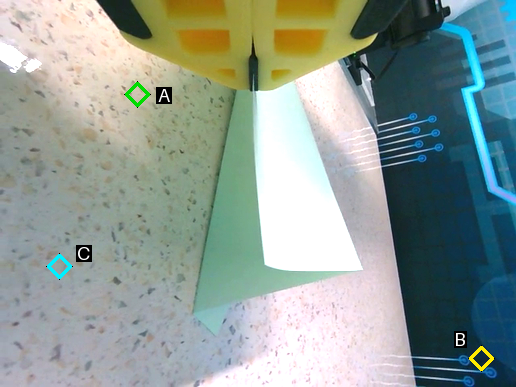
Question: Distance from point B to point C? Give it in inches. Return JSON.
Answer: {"value_in": 31}

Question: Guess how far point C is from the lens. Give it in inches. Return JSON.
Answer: {"value_in": 3}

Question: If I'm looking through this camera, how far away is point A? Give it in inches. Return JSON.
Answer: {"value_in": 5}

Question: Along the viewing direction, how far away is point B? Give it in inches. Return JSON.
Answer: {"value_in": 24}

